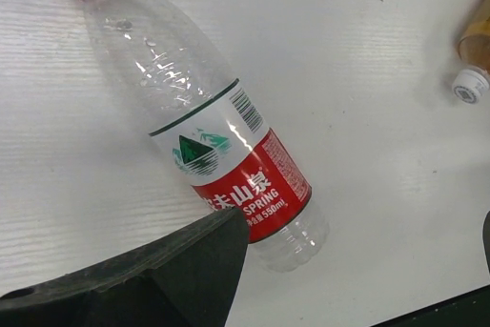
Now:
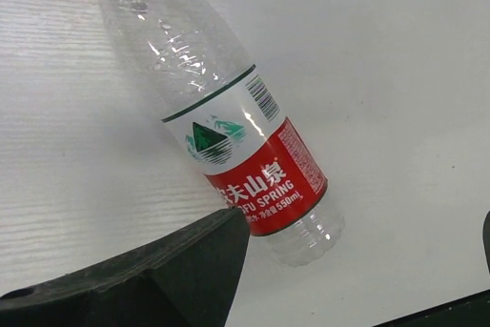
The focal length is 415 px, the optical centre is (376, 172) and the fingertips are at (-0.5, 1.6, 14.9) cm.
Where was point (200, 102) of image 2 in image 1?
[186, 116]
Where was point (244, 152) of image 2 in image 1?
[230, 162]
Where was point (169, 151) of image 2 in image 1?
[156, 163]
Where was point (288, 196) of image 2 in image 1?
[273, 204]
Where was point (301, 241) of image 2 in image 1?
[288, 247]
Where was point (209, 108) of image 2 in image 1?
[195, 121]
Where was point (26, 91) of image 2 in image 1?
[14, 110]
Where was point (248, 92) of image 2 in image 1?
[232, 106]
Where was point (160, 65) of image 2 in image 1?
[146, 81]
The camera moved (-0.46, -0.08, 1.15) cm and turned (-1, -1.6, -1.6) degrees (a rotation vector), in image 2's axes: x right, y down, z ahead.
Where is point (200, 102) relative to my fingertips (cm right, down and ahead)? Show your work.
Same point in image 1: (186, 116)
Lens distortion: small
Corrected for the turn = (186, 116) rotated by (1, 1.6, 1.6) degrees = (201, 104)
Parallax in y = 104 - 102 = 2 px, too small to triangulate
Depth: about 22.1 cm
Right of the camera = (x - centre x) * depth / focal length = (200 - 376) * 22.1 / 415 = -9.4 cm
Down from the camera = (y - centre y) * depth / focal length = (102 - 172) * 22.1 / 415 = -3.7 cm
From the fingertips = (right, down, depth) - fingertips = (-9.4, -3.7, 22.1) - (-0.5, 1.6, 14.9) = (-8.9, -5.3, 7.2) cm
Between the fingers? no
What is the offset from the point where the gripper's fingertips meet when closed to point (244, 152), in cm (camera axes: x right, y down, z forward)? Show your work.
Same point in image 1: (230, 162)
Lens distortion: small
Corrected for the turn = (230, 162) rotated by (1, 1.6, 1.6) degrees = (243, 151)
Parallax in x = 243 - 244 = -1 px, too small to triangulate
Depth: about 23.6 cm
Right of the camera = (x - centre x) * depth / focal length = (244 - 376) * 23.6 / 415 = -7.5 cm
Down from the camera = (y - centre y) * depth / focal length = (152 - 172) * 23.6 / 415 = -1.1 cm
From the fingertips = (right, down, depth) - fingertips = (-7.5, -1.1, 23.6) - (-0.5, 1.6, 14.9) = (-7.0, -2.7, 8.7) cm
Between the fingers? no
